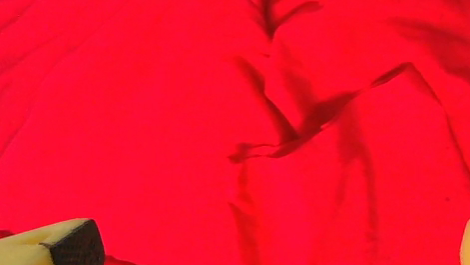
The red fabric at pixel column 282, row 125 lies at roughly 9.4 inches from the camera.
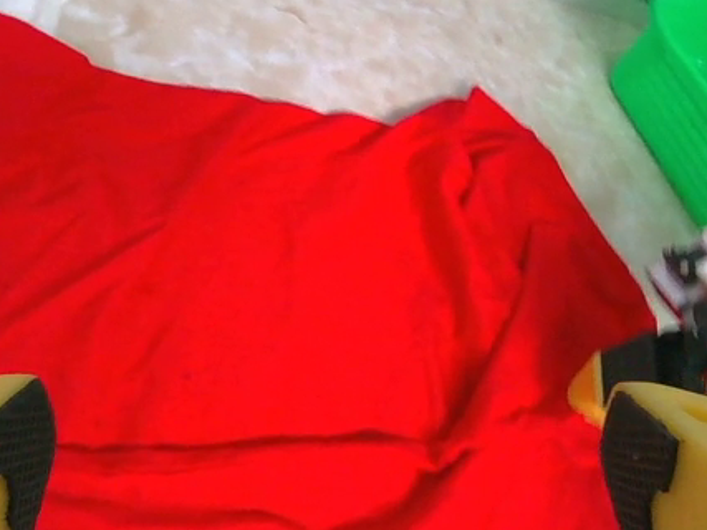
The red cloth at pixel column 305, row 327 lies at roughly 15.8 inches from the camera.
